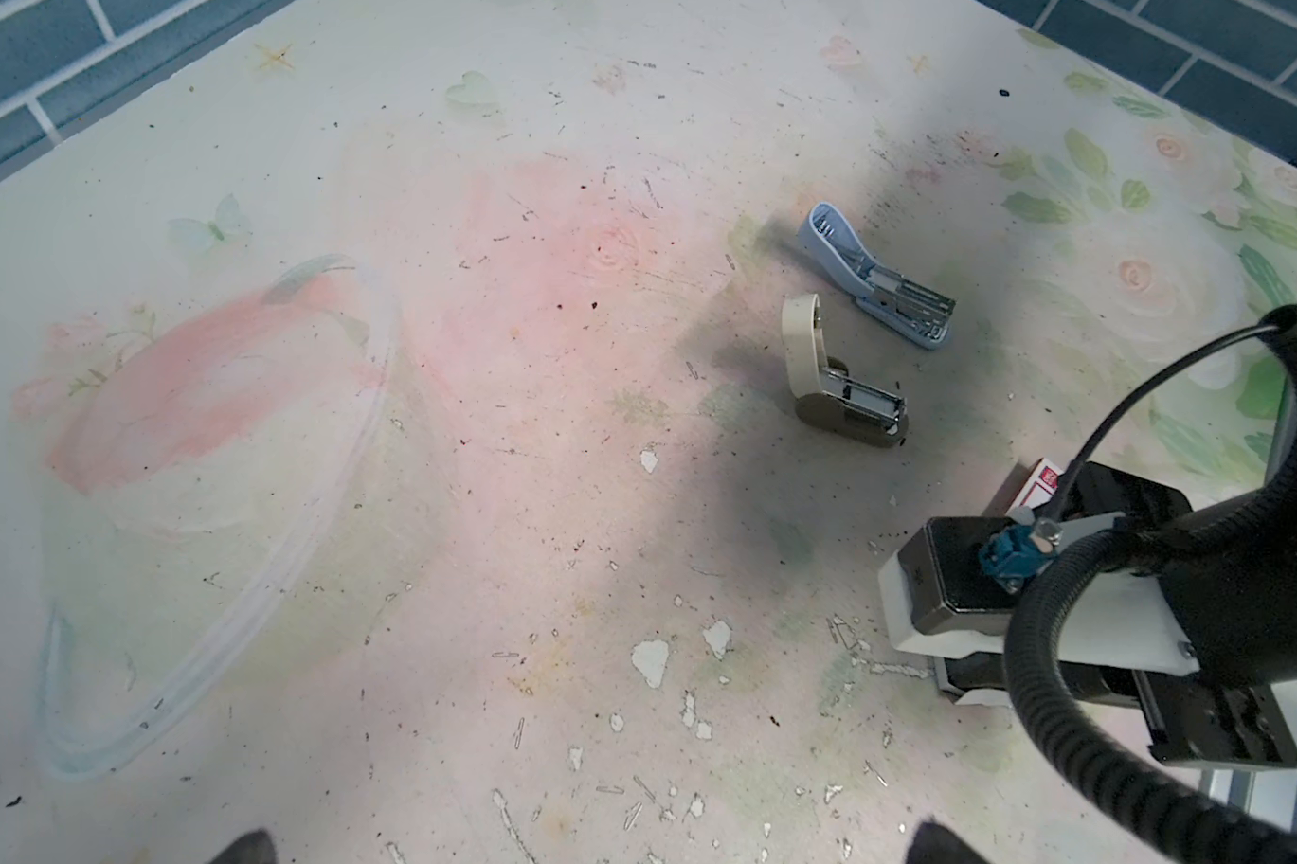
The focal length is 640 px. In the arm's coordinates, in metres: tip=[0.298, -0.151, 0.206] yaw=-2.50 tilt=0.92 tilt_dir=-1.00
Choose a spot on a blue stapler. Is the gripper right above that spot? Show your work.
Blue stapler: pixel (874, 276)
Going straight down, the gripper lands at: (538, 834)
Error right in the picture ≈ 0.198 m
Error up in the picture ≈ 0.284 m
Picture right, in the arm's axes = (cos(yaw), sin(yaw)) = (cos(-2.50), sin(-2.50)) = (-0.801, -0.598)
Picture up, in the arm's axes = (-sin(yaw), cos(yaw)) = (0.598, -0.801)
Move = error right × picture right + error up × picture up = 0.198 × (-0.801, -0.598) + 0.284 × (0.598, -0.801) = (0.011, -0.346) m
Goal = tip + move = (0.298, -0.151) + (0.011, -0.346) = (0.309, -0.497) m
Length of the move = √(0.011² + (-0.346)²) = 0.346 m
Lined up (within 0.02 m)? 0.346 ≥ 0.02, so no
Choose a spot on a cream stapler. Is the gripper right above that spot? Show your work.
Cream stapler: pixel (835, 383)
Going straight down, the gripper lands at: (538, 834)
Error right in the picture ≈ 0.156 m
Error up in the picture ≈ 0.203 m
Picture right, in the arm's axes = (cos(yaw), sin(yaw)) = (cos(-2.50), sin(-2.50)) = (-0.801, -0.598)
Picture up, in the arm's axes = (-sin(yaw), cos(yaw)) = (0.598, -0.801)
Move = error right × picture right + error up × picture up = 0.156 × (-0.801, -0.598) + 0.203 × (0.598, -0.801) = (-0.004, -0.256) m
Goal = tip + move = (0.298, -0.151) + (-0.004, -0.256) = (0.294, -0.407) m
Length of the move = √((-0.004)² + (-0.256)²) = 0.256 m
Lined up (within 0.02 m)? 0.256 ≥ 0.02, so no
